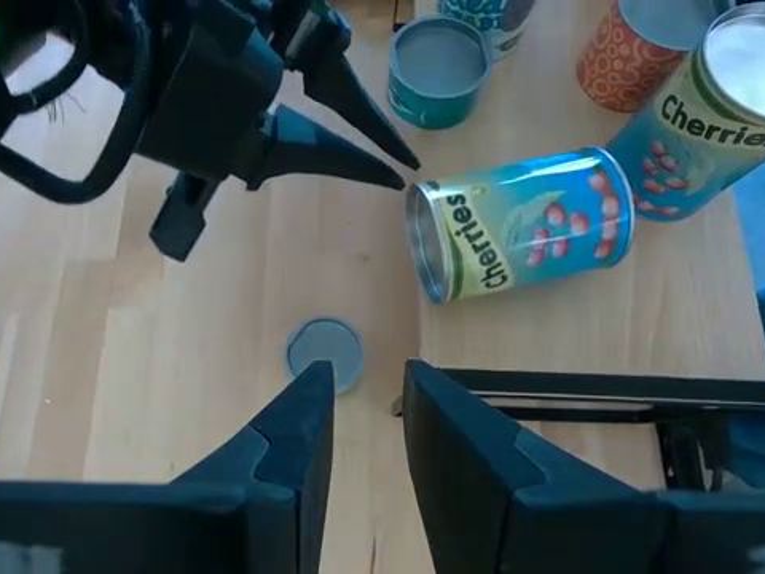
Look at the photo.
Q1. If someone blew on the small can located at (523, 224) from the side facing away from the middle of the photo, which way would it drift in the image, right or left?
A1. left

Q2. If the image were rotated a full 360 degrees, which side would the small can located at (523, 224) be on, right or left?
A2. right

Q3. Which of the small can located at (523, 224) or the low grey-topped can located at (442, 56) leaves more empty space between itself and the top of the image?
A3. the small can

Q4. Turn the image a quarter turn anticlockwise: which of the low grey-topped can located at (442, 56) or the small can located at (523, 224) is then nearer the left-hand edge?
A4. the low grey-topped can

